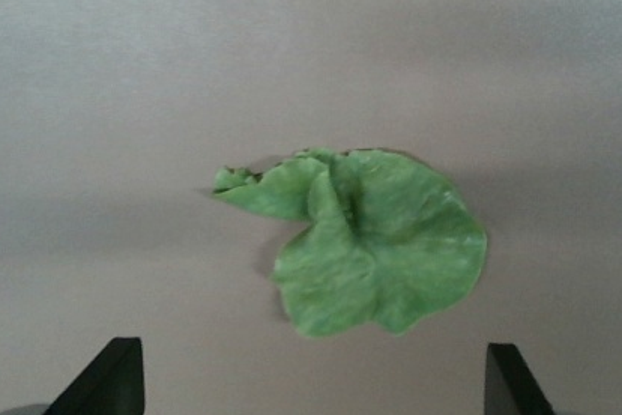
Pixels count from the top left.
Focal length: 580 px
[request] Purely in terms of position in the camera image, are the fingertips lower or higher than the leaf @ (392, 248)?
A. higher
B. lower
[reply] B
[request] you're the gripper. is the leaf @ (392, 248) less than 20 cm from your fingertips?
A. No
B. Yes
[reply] B
